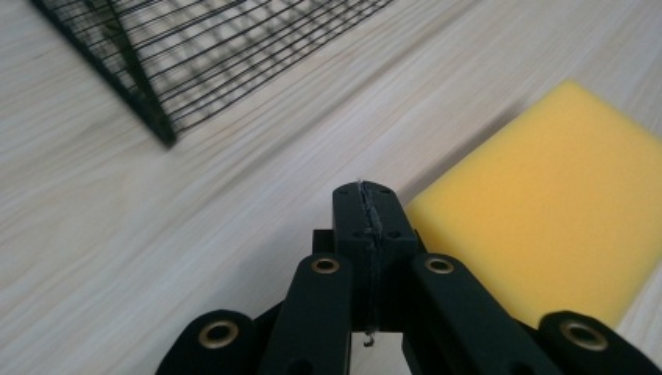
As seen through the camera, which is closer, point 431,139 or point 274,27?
point 431,139

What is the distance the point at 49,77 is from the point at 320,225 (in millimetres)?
157

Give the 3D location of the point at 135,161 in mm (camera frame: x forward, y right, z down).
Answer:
(151, -88, -12)

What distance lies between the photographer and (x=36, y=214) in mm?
137

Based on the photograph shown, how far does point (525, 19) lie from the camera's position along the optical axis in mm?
219

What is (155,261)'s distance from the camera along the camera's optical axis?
0.132 m

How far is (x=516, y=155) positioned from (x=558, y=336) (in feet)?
0.309

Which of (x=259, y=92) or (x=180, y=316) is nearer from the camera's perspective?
(x=180, y=316)

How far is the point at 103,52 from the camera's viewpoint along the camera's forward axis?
17.6 cm

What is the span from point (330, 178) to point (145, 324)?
0.301ft

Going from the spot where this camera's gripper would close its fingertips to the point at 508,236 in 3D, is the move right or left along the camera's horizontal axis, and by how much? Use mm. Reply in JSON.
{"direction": "right", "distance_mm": 41}

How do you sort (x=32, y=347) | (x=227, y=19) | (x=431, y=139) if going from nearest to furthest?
(x=32, y=347) < (x=431, y=139) < (x=227, y=19)

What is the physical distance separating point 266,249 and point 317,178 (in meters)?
0.039

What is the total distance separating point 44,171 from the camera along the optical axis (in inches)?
5.76

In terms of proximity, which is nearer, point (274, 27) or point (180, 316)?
point (180, 316)

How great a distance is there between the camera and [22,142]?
0.152m

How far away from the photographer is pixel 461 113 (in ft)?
0.586

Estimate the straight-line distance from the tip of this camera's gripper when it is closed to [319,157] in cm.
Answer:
5.3

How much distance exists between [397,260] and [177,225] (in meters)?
0.100

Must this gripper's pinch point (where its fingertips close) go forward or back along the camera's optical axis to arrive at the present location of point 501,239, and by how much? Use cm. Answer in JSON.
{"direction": "back", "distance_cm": 1.8}

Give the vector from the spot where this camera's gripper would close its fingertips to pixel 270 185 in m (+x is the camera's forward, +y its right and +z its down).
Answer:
(0.038, -0.036, -0.009)

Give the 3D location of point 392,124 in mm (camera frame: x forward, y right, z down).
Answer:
(172, 31, -32)

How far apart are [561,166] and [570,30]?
0.158 metres

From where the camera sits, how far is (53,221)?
13.7 cm

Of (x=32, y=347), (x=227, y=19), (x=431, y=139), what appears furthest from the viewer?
(x=227, y=19)

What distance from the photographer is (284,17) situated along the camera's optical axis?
0.202 metres

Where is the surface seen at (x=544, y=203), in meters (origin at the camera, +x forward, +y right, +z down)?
(0.104, 0.066, 0.005)
